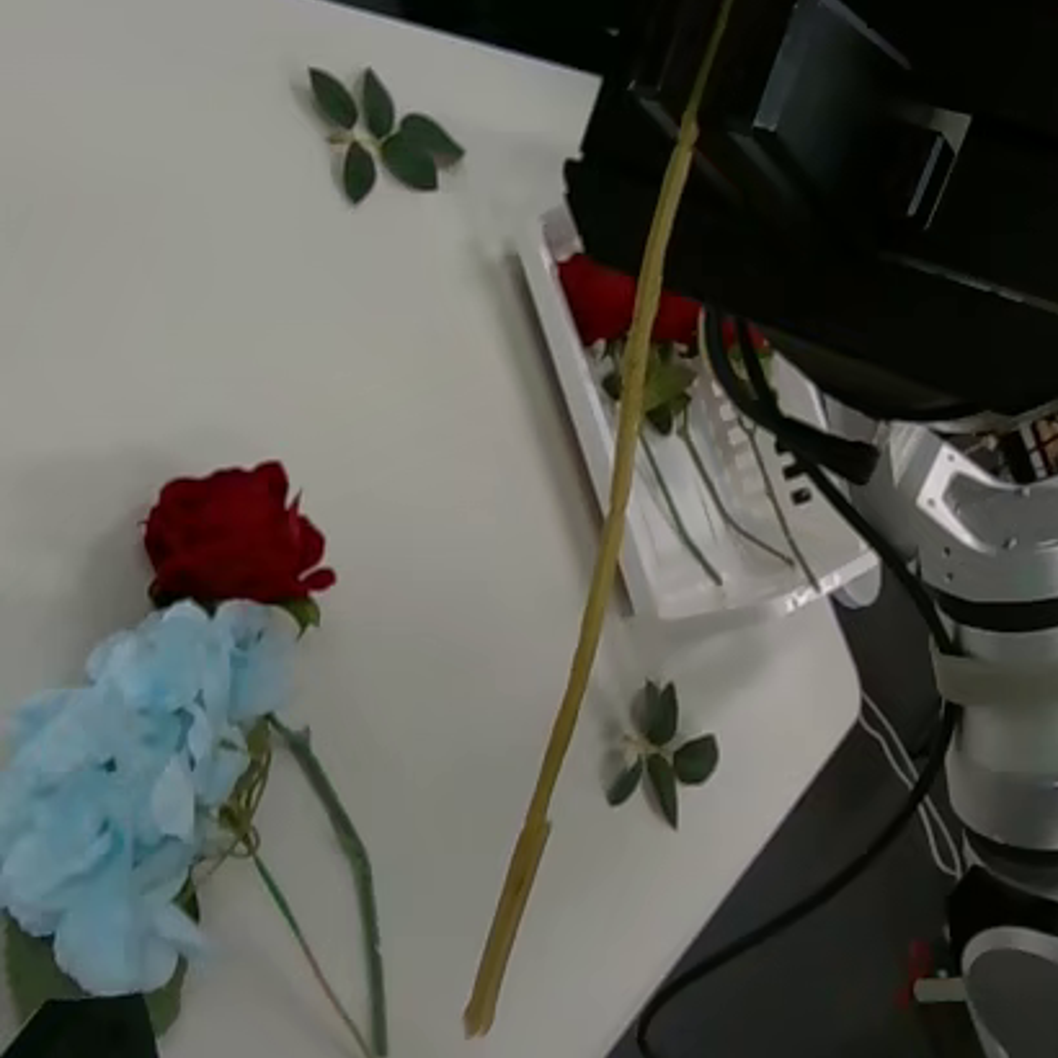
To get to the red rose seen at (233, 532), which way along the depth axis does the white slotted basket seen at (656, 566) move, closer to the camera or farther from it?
Closer
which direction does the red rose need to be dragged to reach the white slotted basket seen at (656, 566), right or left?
Right
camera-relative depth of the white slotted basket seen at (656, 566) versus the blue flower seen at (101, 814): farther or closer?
Farther
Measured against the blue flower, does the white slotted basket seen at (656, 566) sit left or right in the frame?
Right
